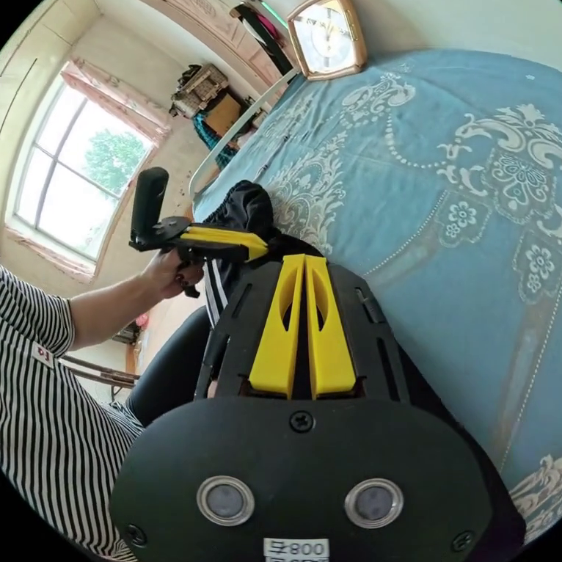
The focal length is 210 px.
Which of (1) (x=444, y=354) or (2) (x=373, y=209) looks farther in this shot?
(2) (x=373, y=209)

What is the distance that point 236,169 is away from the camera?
101.5cm

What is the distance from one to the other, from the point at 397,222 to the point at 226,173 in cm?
107.2

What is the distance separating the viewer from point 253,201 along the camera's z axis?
59.2cm

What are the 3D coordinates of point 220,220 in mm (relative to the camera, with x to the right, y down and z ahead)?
(-229, -221, 733)

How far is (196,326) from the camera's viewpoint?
608 millimetres

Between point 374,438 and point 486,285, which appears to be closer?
point 374,438

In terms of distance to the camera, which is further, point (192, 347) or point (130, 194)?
point (130, 194)

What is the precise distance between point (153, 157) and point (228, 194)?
147.00 inches

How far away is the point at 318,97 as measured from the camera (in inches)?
29.63

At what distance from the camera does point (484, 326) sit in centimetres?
19.0

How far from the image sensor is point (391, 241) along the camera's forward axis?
1.094 ft

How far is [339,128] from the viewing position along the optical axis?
0.55m

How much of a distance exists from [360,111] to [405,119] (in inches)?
8.02

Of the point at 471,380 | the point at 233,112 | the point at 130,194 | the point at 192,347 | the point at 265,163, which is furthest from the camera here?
the point at 130,194

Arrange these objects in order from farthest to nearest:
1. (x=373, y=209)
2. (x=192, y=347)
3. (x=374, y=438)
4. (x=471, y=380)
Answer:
(x=192, y=347) > (x=373, y=209) > (x=471, y=380) > (x=374, y=438)

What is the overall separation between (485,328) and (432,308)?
8.7 centimetres

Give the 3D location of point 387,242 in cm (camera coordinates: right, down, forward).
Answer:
(19.3, -6.9, 33.9)

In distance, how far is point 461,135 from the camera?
0.856ft

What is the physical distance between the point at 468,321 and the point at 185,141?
4.42 m

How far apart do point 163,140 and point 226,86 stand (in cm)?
166.0

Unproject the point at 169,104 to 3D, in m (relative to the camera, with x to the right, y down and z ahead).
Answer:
(-2.068, -2.964, 2.483)

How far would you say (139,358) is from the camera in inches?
149.39
